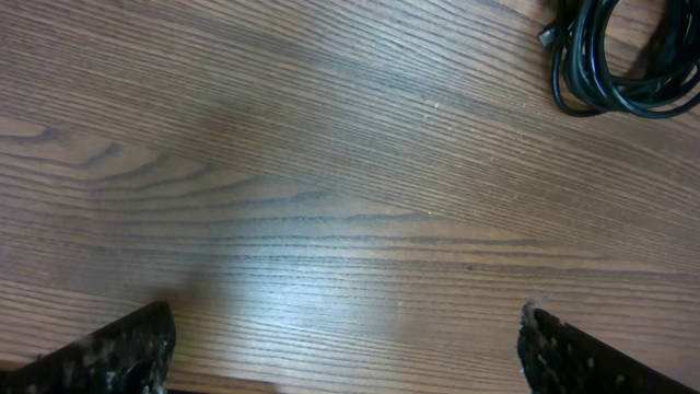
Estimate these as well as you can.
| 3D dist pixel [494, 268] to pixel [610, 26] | 194 millimeters |
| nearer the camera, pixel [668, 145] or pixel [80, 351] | pixel [80, 351] |
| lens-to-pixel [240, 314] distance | 286 millimeters |
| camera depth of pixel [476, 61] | 240 millimeters |
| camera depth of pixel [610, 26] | 241 millimeters |
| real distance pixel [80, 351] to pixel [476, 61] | 252 millimeters |
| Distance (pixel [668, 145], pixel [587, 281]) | 127 millimeters |
